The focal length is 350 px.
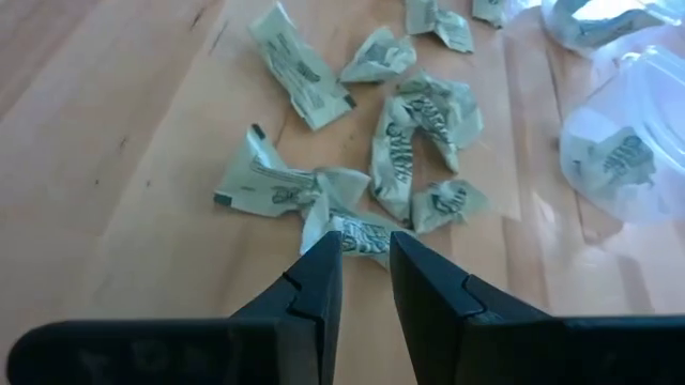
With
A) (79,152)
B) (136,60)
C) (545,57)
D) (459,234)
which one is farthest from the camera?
(545,57)

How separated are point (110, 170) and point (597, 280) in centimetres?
23.1

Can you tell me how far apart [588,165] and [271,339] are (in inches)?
9.11

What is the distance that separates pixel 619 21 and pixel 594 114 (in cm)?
9.8

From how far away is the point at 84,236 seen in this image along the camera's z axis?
0.359ft

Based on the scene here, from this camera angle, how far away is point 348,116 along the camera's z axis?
169mm

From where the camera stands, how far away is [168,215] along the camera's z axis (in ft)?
0.398

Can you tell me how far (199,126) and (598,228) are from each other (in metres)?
0.221

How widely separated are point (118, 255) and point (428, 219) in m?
0.116

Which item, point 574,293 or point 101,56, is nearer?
point 101,56

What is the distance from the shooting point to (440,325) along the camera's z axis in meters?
0.068

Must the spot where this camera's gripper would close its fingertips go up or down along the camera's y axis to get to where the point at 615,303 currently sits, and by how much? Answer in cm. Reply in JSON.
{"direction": "down", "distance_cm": 4.0}

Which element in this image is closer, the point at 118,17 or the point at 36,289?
the point at 36,289

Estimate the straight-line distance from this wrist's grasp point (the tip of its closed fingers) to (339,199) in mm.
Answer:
35

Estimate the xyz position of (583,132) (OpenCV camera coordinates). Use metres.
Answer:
(0.148, -0.036, 0.211)

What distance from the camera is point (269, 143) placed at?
0.135 metres

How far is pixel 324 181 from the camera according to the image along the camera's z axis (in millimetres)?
139

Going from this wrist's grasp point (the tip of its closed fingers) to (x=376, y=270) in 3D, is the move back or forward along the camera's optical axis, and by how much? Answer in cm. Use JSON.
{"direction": "forward", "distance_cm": 3.1}

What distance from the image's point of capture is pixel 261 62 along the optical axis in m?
0.164

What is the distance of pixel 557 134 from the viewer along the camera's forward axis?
0.226m

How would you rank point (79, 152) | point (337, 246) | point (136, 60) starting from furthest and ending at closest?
point (136, 60), point (79, 152), point (337, 246)

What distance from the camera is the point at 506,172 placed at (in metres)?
0.193

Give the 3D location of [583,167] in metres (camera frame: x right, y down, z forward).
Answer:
(0.144, -0.014, 0.205)

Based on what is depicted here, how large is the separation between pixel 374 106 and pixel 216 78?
7.5 cm

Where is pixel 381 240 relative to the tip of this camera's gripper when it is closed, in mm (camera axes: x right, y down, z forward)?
(5, 0, 24)

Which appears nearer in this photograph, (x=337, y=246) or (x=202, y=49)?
(x=337, y=246)

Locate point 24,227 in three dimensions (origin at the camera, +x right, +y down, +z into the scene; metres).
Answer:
(-0.096, 0.011, 0.105)
